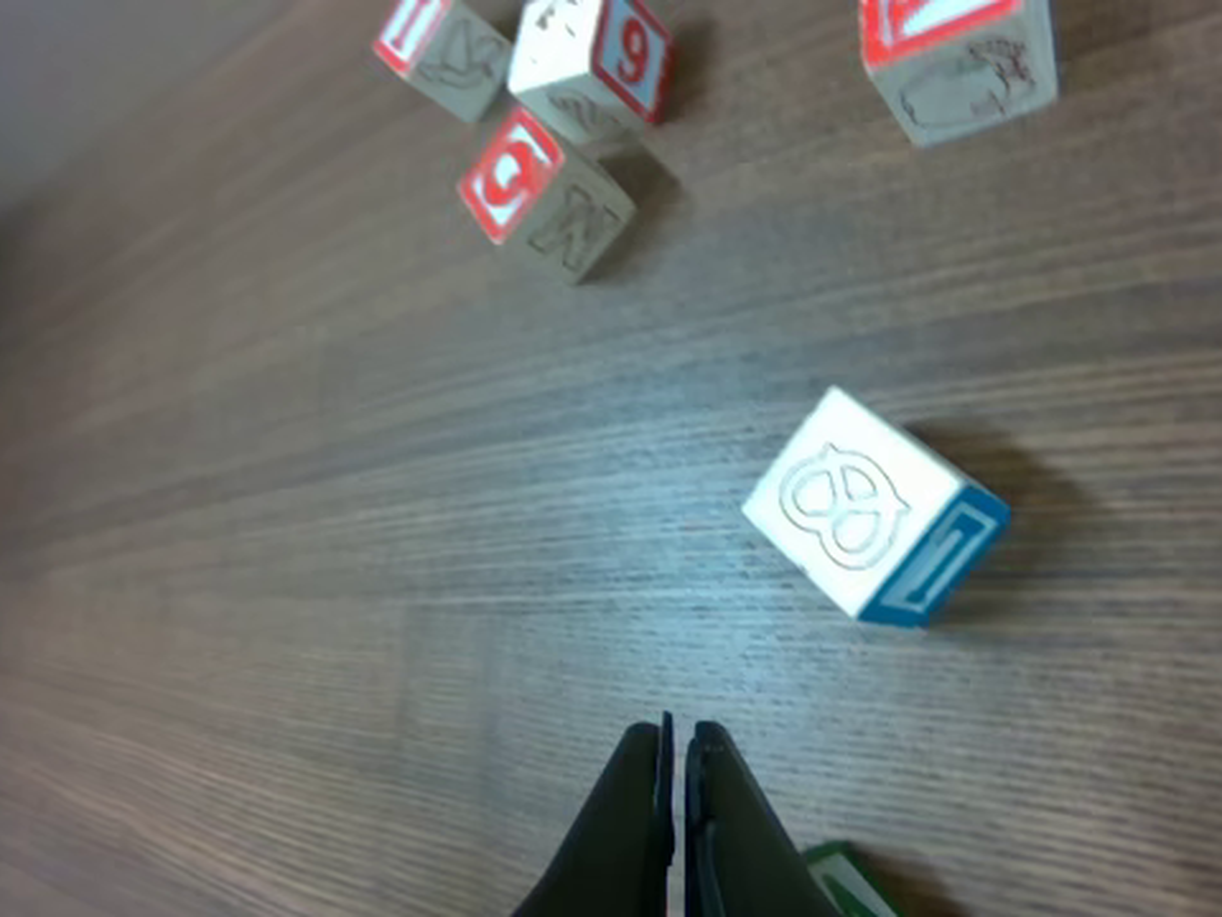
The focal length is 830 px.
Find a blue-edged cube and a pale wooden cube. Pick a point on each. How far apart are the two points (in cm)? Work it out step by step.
Blue-edged cube: at (884, 523), depth ≈ 13.6 cm
Pale wooden cube: at (958, 52), depth ≈ 15.3 cm
Gap across the image ≈ 8.8 cm
Depth gap = 15.3 - 13.6 = 1.7 cm
Distance = √(gap across the image² + depth gap²) = √(8.8² + 1.7²) = 9.0 cm
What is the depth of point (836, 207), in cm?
19.1
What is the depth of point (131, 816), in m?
0.321
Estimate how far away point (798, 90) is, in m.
0.205
